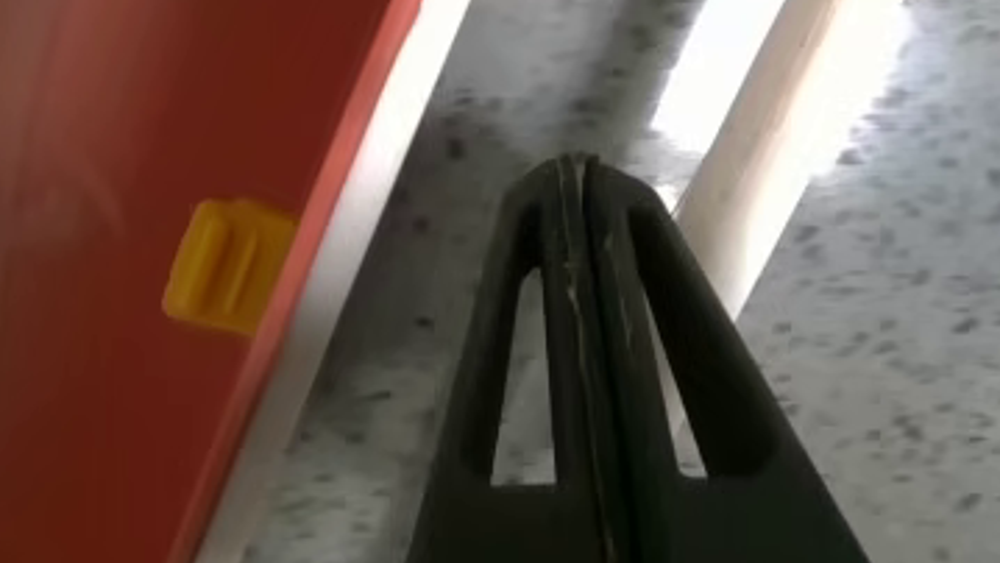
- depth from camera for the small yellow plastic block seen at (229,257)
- 0.120 metres
